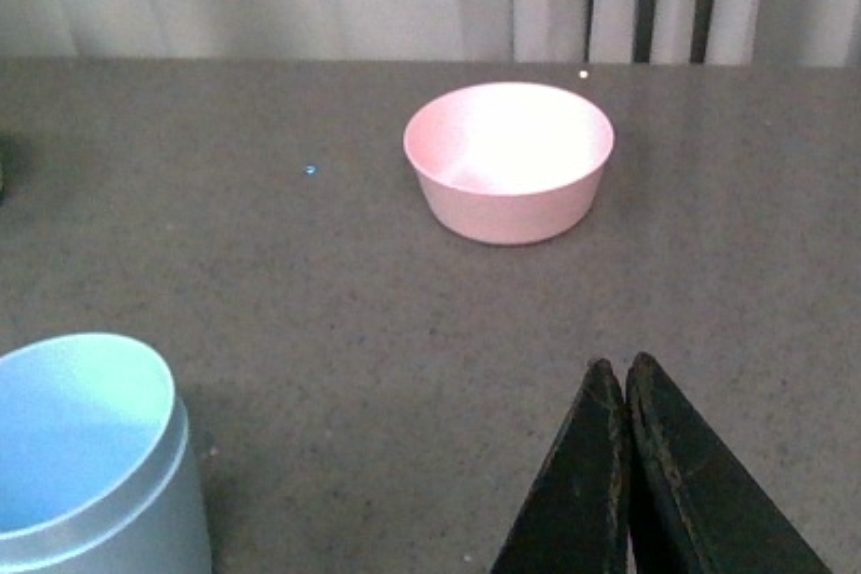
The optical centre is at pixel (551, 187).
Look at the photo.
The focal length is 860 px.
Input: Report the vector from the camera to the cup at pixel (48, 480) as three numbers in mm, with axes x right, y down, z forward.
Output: -175, 102, 297
